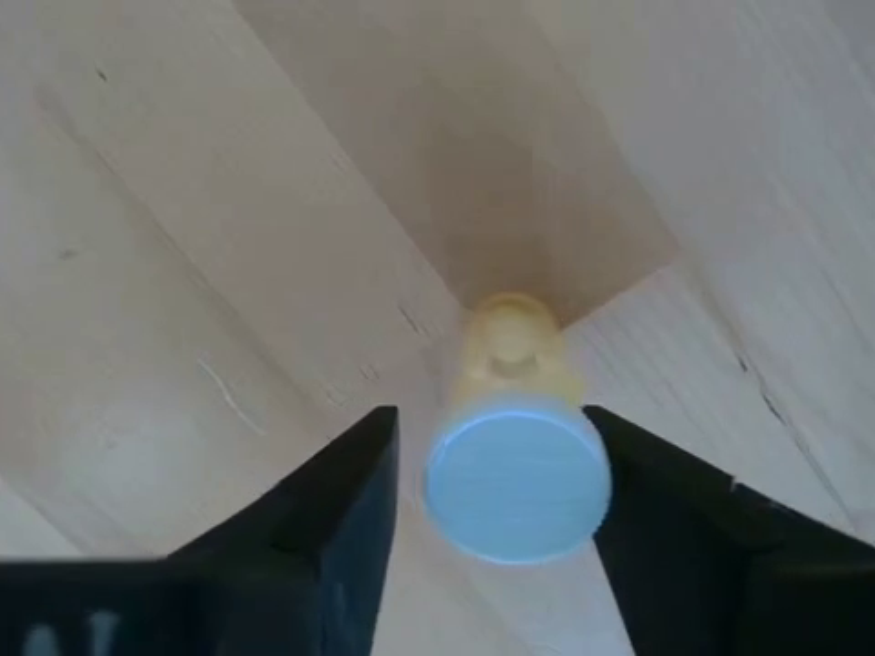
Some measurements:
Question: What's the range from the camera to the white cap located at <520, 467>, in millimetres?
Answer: 78 mm

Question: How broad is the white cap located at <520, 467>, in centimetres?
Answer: 2.4 cm

